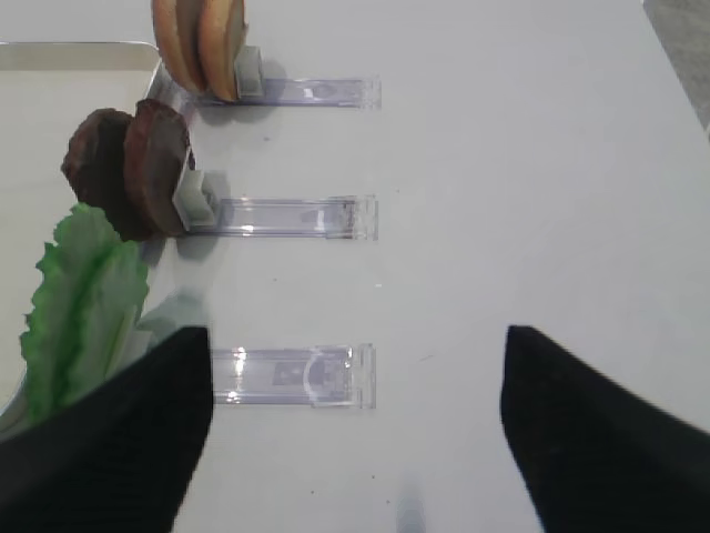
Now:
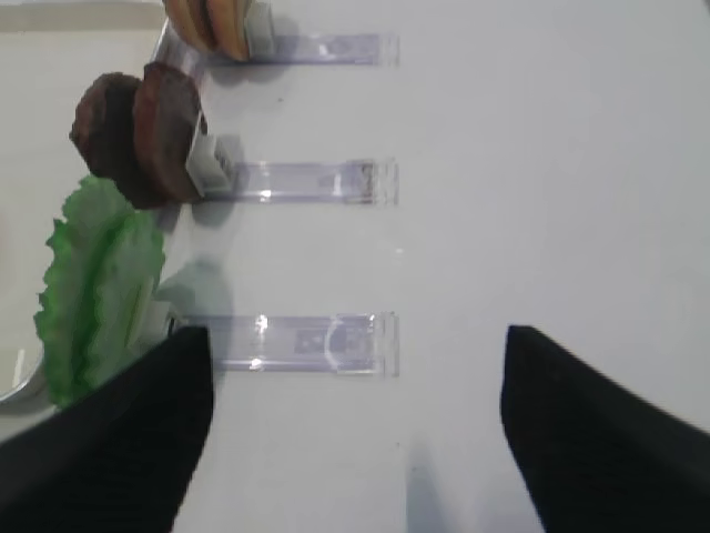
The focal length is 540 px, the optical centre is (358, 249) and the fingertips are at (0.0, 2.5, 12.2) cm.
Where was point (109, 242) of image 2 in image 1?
[96, 268]
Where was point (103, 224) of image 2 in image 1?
[92, 251]
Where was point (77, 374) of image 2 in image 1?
[57, 397]
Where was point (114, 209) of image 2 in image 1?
[103, 237]
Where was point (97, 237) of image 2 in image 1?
[84, 263]
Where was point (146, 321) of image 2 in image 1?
[127, 349]
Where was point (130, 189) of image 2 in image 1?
[117, 221]
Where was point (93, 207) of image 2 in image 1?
[83, 233]
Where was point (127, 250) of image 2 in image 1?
[112, 277]
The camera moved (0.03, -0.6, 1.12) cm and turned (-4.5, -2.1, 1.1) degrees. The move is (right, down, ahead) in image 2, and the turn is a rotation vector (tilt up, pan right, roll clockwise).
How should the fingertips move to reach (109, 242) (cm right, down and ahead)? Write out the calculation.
In image 1: (96, 268)
Lens distortion: small
With the camera's turn undone = (96, 268) rotated by (4.5, 2.1, -1.1) degrees = (120, 230)
Parallax in y = 230 - 242 = -12 px
Pixels from centre = 230 - 249 = -19 px
Depth = (focal length * move down - pixels from centre * move ahead) / parallax = (540 * (-0.6) - (-19) * 1.12) / (-12) = (-324 - (-21.28)) / (-12) = -302.72 / (-12) = 25.2 cm
Right of the camera = (x - centre x) * depth / focal length = (109 - 358) * 25.2 / 540 = -11.6 cm
Down from the camera = (y - centre y) * depth / focal length = (242 - 249) * 25.2 / 540 = -0.3 cm
From the fingertips = (right, down, depth) - fingertips = (-11.6, -0.3, 25.2) - (0.0, 2.5, 12.2) = (-11.6, -2.8, 13.0) cm
Between the fingers? no
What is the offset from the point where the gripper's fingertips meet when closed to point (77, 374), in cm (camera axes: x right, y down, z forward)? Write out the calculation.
In image 1: (57, 397)
Lens distortion: small
With the camera's turn undone = (57, 397) rotated by (4.5, 2.1, -1.1) degrees = (90, 355)
Parallax in y = 355 - 374 = -19 px
Pixels from centre = 355 - 249 = 106 px
Depth = (focal length * move down - pixels from centre * move ahead) / parallax = (540 * (-0.6) - 106 * 1.12) / (-19) = (-324 - 118.72) / (-19) = -442.72 / (-19) = 23.3 cm
Right of the camera: about -12.0 cm
Down from the camera: about 5.3 cm
From the fingertips = (right, down, depth) - fingertips = (-12.0, 5.3, 23.3) - (0.0, 2.5, 12.2) = (-12.0, 2.8, 11.1) cm
Between the fingers? no
